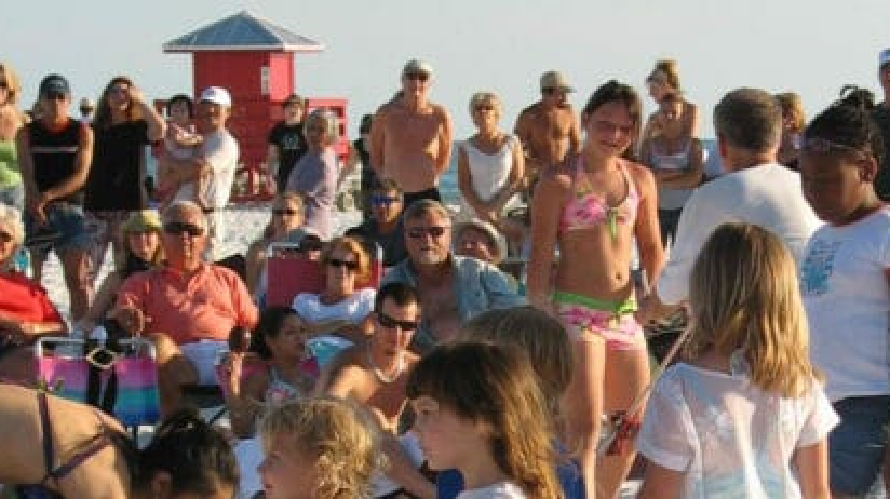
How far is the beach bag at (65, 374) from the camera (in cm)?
1096.1
